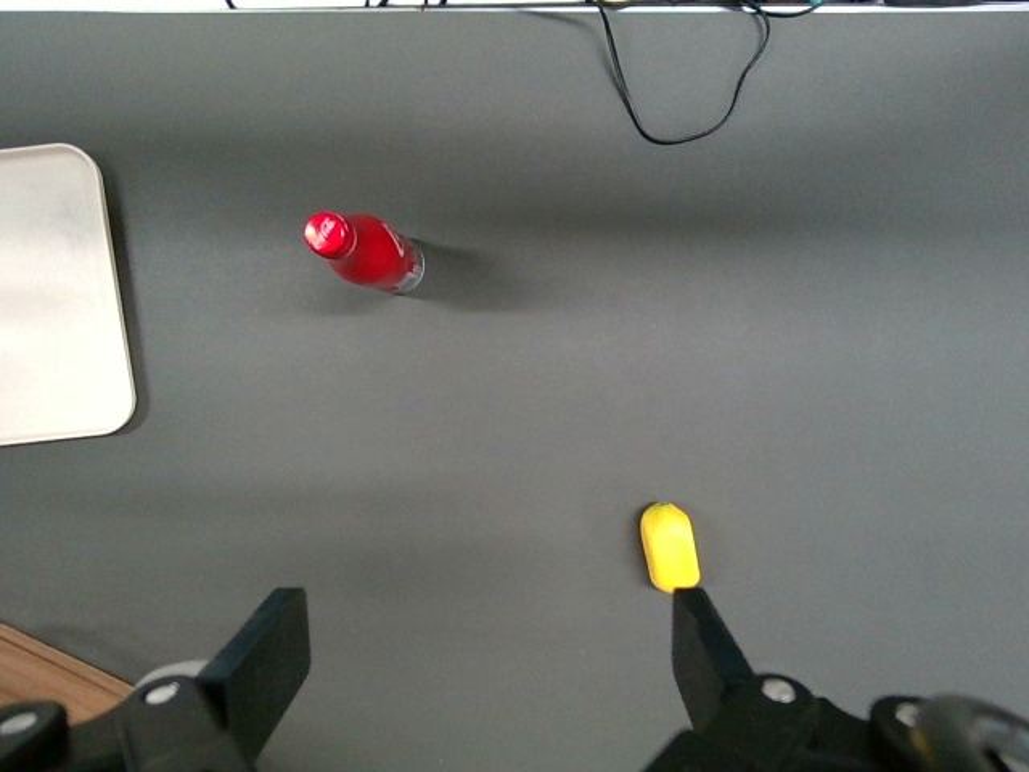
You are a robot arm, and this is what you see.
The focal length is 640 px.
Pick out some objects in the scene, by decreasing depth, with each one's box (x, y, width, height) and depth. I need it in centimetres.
1. yellow plastic object: [640, 503, 61, 90]; 58.0 cm
2. red bottle: [304, 212, 120, 82]; 43.1 cm

